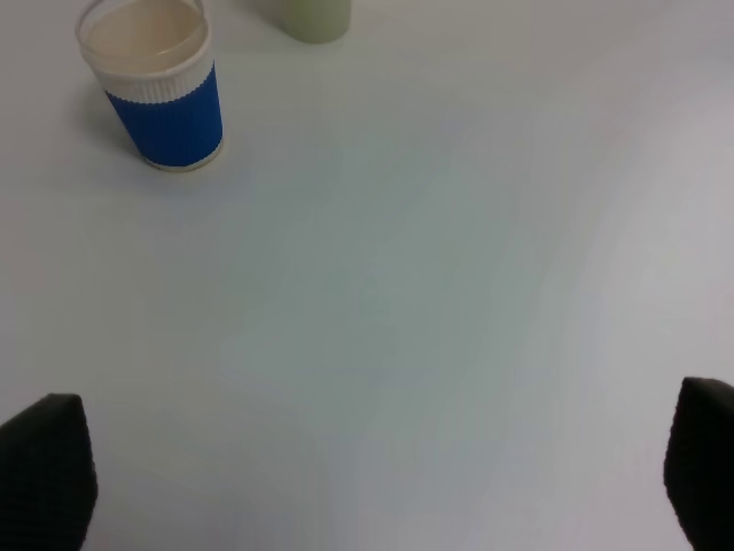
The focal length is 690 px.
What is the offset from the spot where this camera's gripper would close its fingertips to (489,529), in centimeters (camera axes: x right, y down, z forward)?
(5.3, 8.5, 20.2)

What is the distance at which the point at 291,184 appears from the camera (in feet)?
1.50

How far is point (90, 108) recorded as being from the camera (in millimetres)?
508

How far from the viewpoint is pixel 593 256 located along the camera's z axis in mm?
417

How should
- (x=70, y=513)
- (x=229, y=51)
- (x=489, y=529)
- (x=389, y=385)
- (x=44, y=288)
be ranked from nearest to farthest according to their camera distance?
1. (x=70, y=513)
2. (x=489, y=529)
3. (x=389, y=385)
4. (x=44, y=288)
5. (x=229, y=51)

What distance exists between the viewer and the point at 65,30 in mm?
566

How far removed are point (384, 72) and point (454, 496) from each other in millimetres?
327

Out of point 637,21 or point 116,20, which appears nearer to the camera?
point 116,20

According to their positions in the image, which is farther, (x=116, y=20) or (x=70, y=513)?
(x=116, y=20)

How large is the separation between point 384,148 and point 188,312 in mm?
178

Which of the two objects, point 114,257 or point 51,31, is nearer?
point 114,257

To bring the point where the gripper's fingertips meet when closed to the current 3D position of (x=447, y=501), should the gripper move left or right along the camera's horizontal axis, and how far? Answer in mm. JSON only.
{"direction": "right", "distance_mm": 35}

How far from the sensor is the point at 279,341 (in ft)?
1.26

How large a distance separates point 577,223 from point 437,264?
0.09 m

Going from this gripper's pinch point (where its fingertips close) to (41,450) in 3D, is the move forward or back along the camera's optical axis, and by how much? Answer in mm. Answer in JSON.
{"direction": "back", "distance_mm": 21}

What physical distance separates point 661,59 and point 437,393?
1.107ft

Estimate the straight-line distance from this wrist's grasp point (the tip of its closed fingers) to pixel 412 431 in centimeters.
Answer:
23.7

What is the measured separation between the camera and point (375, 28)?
0.56m

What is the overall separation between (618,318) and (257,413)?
0.676 ft

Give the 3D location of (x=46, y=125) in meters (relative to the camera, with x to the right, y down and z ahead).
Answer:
(-0.226, -0.110, 0.497)

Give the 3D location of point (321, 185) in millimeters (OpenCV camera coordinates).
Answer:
(-28, -63, 457)

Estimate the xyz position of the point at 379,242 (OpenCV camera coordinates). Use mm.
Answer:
(9, -23, 427)

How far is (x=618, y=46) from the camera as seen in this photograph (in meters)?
0.54

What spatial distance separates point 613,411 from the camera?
35.6 centimetres

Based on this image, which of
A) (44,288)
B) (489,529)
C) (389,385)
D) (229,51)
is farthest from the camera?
(229,51)

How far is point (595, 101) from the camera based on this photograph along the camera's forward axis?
1.647 feet

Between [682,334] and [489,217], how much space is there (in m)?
0.13
